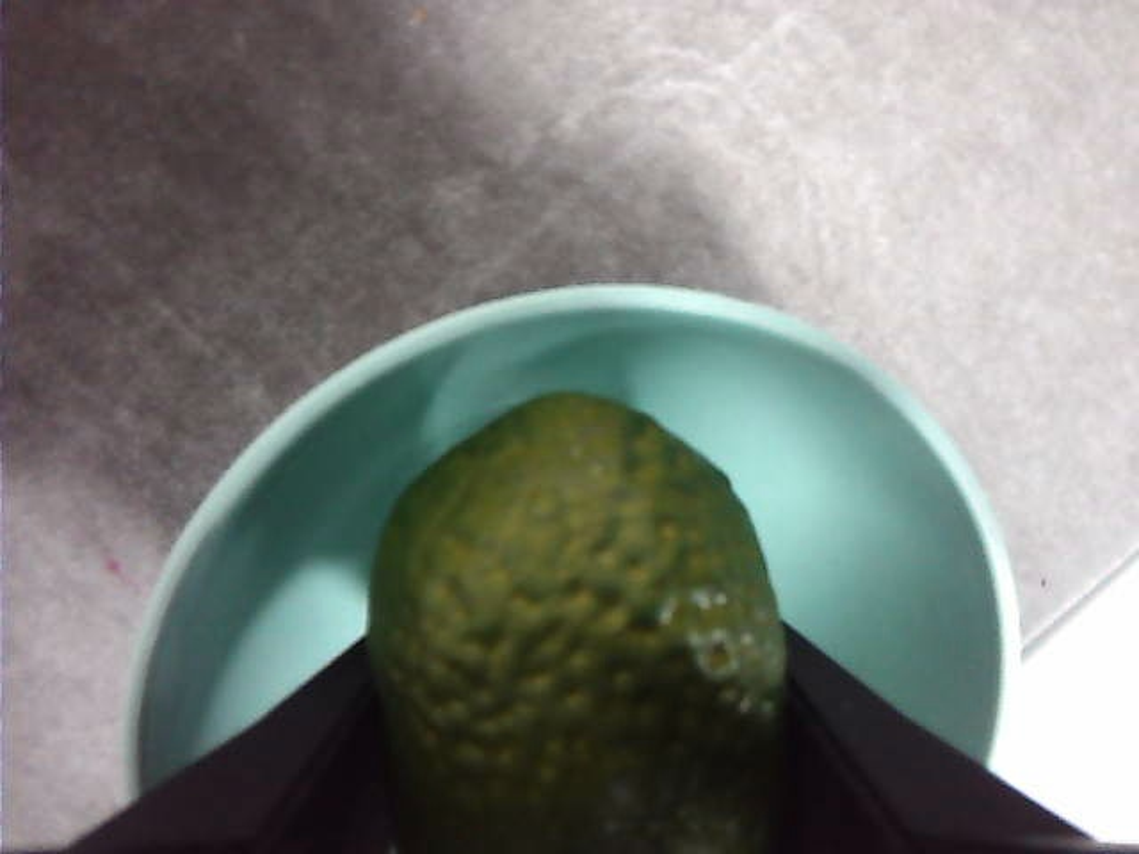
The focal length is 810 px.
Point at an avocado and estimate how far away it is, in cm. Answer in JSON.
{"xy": [575, 632], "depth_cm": 7.4}
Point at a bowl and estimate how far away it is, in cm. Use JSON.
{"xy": [867, 507], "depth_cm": 12.8}
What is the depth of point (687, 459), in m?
0.088
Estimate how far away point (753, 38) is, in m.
0.147
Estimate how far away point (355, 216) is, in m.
0.141
